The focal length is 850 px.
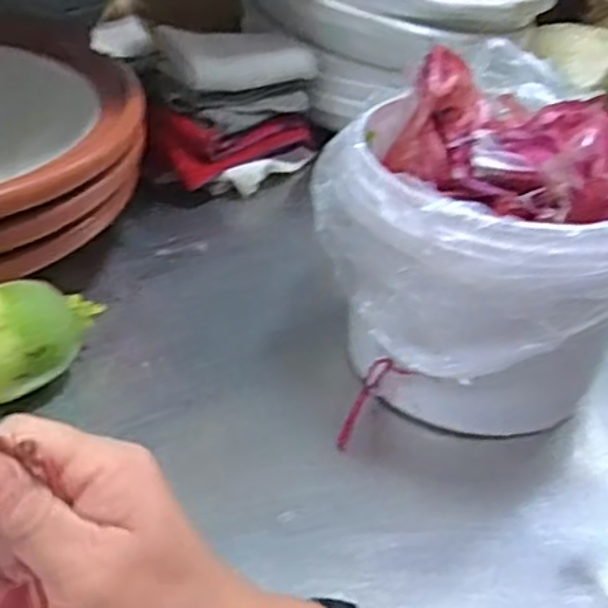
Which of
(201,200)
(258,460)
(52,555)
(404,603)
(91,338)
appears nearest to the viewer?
(52,555)

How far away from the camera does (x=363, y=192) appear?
487 millimetres

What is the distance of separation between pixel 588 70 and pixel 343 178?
571mm

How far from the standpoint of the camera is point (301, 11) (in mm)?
858

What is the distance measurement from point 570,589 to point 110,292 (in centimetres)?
37.2

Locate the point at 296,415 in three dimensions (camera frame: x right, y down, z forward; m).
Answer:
(-0.005, 0.072, 0.553)

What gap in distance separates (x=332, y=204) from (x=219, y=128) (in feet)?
0.850

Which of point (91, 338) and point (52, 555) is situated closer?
point (52, 555)

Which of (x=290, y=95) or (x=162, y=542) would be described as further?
(x=290, y=95)

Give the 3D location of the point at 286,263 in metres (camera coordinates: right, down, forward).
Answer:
(-0.013, -0.032, 0.673)

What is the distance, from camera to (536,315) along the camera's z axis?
0.457 meters

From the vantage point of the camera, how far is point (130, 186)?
2.118 ft

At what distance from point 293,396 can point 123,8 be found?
2.280 ft

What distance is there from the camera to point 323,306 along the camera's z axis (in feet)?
2.075

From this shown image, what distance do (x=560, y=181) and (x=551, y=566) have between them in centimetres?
21.3

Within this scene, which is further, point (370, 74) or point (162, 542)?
point (370, 74)

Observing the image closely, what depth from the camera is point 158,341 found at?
23.63 inches

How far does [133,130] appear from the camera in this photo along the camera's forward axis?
0.620 m

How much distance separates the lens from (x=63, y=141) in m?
0.605

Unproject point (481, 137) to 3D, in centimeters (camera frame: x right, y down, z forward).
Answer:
(10.4, -9.8, 49.1)

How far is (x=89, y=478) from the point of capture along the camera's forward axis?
0.961 feet

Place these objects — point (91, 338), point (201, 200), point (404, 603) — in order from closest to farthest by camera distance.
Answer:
point (404, 603), point (91, 338), point (201, 200)

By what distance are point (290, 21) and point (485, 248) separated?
51.0 centimetres
